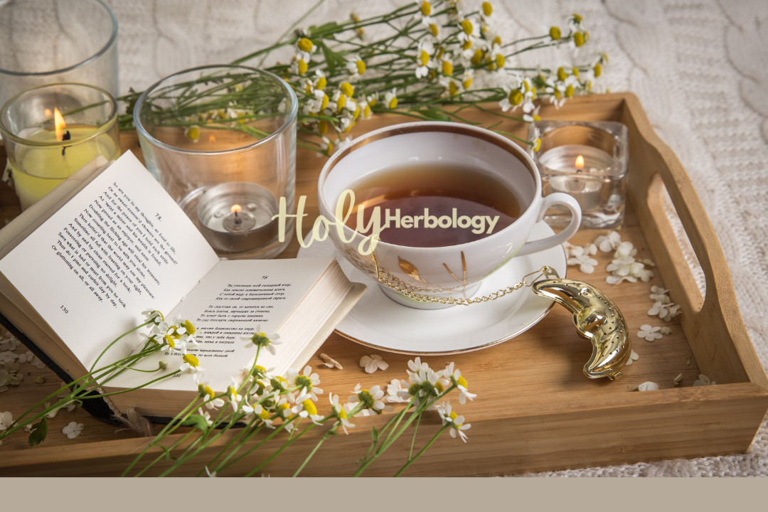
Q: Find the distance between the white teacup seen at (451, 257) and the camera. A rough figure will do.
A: The white teacup seen at (451, 257) sits about 18 inches away.
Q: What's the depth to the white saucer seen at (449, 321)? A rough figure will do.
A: Approximately 20 inches.
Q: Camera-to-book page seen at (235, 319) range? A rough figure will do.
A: About 19 inches from the camera.
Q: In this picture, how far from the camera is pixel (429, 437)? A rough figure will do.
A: Approximately 18 inches.
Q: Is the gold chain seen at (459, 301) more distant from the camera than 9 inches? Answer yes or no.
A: yes
